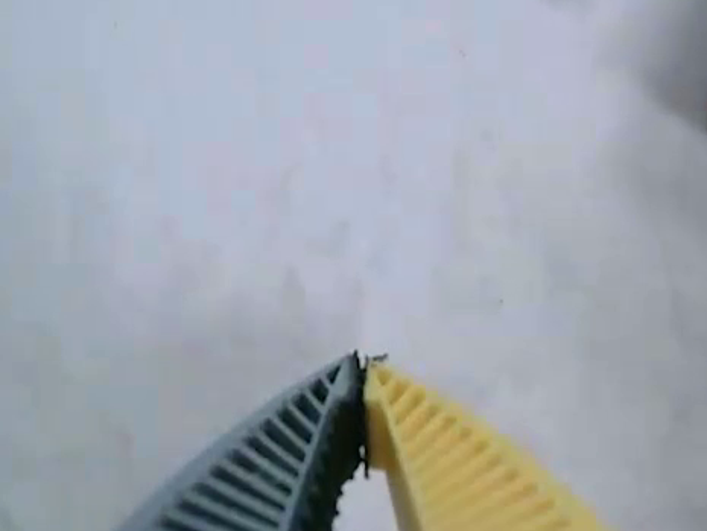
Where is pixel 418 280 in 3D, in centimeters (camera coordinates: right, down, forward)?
(1.7, 0.4, 17.4)

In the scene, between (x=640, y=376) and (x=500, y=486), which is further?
(x=640, y=376)

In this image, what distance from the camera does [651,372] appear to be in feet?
0.539

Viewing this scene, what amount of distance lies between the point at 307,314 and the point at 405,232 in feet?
0.108

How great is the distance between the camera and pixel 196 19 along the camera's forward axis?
0.204m

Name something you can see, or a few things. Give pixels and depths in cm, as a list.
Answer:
- white table [219,102]: 19.4 cm

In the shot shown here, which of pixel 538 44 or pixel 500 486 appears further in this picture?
pixel 538 44

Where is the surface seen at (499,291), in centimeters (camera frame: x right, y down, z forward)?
(3.7, 0.7, 17.2)

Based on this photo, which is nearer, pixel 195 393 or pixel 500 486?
pixel 500 486

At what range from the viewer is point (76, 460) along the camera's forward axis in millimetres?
165

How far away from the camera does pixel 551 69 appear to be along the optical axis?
194mm

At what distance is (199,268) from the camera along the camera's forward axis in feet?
0.586

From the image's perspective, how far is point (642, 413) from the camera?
0.161m

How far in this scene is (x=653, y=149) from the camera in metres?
0.184

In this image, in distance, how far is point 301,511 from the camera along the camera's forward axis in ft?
0.309

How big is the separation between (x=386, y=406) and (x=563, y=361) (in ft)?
0.221

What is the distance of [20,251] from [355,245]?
85 mm

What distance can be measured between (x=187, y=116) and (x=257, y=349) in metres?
0.069
